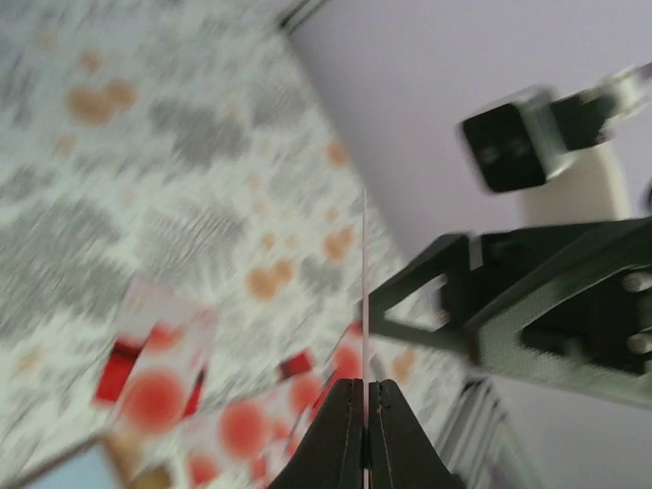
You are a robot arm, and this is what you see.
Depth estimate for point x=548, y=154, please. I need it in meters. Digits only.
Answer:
0.186
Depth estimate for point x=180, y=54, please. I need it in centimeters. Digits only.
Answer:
53.4
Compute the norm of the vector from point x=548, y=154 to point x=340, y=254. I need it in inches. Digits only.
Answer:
17.3
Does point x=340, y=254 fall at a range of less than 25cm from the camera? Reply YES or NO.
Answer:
NO
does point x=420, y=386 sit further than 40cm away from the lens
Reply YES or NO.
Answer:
YES
